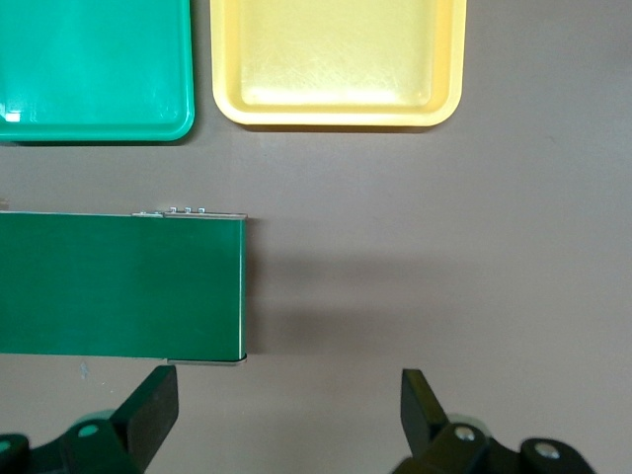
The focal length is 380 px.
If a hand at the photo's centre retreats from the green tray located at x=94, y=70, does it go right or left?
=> Right
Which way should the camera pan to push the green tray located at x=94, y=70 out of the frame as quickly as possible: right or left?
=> Right
